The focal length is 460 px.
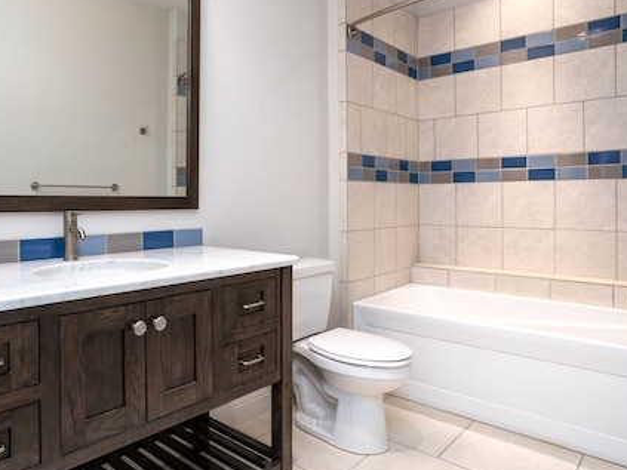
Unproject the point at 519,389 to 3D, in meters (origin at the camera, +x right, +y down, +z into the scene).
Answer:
(0.93, 0.70, 2.29)

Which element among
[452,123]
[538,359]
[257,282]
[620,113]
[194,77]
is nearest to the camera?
[257,282]

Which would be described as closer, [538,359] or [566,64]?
[538,359]

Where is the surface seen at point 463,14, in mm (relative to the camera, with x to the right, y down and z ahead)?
(1002, -1499, 3163)

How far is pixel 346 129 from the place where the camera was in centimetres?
262

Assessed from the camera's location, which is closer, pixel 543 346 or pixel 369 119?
pixel 543 346

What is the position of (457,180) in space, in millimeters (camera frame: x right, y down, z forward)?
(972, -386, 3284)

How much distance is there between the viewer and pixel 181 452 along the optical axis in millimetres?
1756

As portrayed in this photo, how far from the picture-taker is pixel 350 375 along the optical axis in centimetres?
198

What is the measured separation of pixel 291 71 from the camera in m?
2.41

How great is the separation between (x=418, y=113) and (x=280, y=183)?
1508 millimetres

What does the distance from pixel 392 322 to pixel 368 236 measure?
530 millimetres

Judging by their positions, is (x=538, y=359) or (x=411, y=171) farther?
(x=411, y=171)

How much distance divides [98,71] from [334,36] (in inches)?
58.2

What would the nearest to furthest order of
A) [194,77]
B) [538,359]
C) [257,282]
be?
1. [257,282]
2. [194,77]
3. [538,359]

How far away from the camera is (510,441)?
7.37ft

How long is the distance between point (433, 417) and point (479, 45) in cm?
231

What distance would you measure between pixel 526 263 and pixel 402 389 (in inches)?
45.4

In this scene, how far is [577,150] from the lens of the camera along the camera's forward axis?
9.36 feet

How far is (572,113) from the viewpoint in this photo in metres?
2.85

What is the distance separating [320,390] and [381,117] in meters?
1.67

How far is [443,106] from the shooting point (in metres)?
3.29

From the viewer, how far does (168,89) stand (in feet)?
5.97
